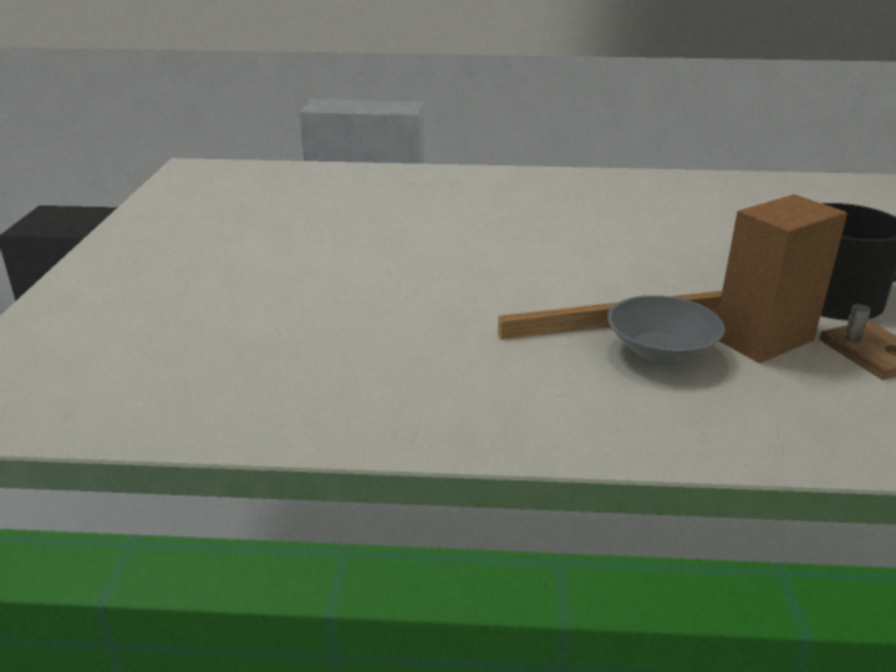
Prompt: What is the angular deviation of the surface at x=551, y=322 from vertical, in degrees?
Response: ~1°.

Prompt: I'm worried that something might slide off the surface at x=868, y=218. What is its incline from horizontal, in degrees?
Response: ~90°.

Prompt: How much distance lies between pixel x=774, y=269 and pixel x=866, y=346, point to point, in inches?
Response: ~4.9 inches.

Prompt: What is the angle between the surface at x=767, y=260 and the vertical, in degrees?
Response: ~0°.

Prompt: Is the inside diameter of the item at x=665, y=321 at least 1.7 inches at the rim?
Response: Yes.

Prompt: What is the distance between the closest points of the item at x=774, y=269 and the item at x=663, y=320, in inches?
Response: ~0.4 inches.

